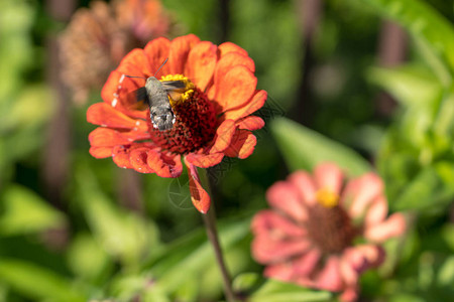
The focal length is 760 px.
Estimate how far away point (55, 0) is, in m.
0.548
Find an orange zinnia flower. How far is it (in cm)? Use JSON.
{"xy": [192, 109], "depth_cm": 29.1}
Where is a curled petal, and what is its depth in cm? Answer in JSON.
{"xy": [276, 249], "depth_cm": 37.5}
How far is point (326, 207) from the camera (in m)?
0.398
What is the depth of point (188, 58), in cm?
29.4
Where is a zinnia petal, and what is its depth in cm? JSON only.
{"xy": [197, 189], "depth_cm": 26.8}
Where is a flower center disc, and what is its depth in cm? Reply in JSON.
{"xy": [187, 121], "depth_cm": 28.8}
